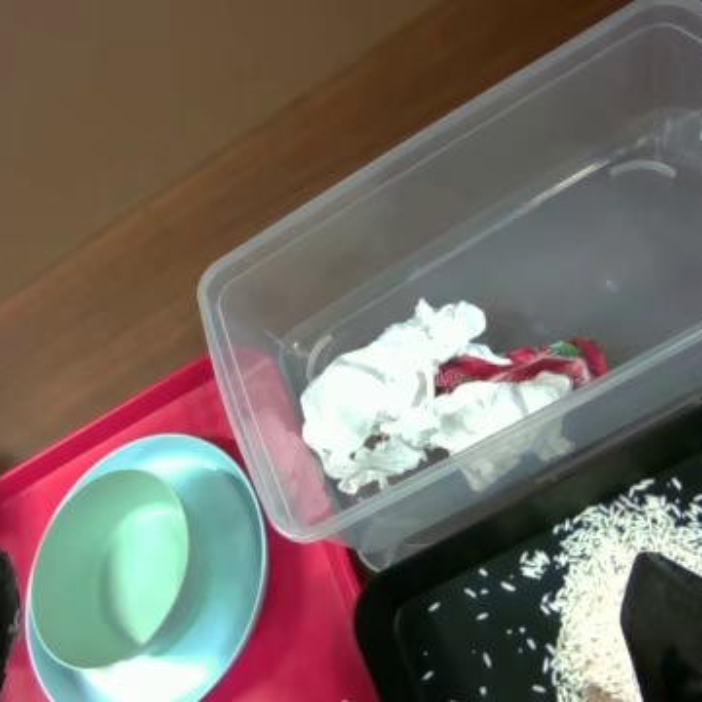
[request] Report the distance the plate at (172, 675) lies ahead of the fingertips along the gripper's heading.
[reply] Roughly 0.189m
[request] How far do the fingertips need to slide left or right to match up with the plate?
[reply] Left 0.089m
